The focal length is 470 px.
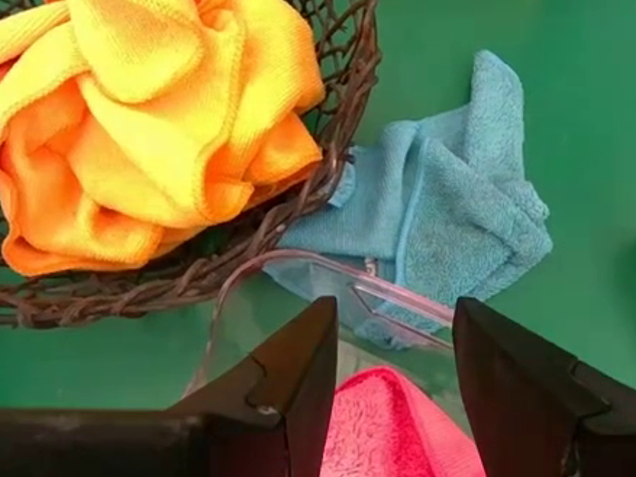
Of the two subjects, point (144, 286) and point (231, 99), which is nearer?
point (144, 286)

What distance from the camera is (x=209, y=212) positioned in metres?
0.230

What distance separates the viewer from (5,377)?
28.9 centimetres

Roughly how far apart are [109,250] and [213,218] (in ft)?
0.219

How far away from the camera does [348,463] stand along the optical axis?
0.827 feet

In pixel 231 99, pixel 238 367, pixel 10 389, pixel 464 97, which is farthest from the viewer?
pixel 464 97

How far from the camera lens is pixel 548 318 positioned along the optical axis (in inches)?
11.53

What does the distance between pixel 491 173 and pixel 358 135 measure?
98mm

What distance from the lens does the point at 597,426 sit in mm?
53

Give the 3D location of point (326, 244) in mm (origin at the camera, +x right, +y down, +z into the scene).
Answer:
(6, 3, 284)

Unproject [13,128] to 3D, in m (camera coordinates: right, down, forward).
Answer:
(-0.153, -0.056, 0.241)

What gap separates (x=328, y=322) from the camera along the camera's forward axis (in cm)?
9.0

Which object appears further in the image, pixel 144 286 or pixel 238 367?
pixel 144 286

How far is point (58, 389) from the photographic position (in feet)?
0.938

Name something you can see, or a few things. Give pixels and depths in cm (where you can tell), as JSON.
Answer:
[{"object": "clear tray", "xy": [304, 267]}, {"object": "pink towel", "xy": [394, 435], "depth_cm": 25.3}]

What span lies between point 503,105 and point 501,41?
2.96 inches

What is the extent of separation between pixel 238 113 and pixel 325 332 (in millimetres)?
182

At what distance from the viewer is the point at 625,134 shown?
343 mm
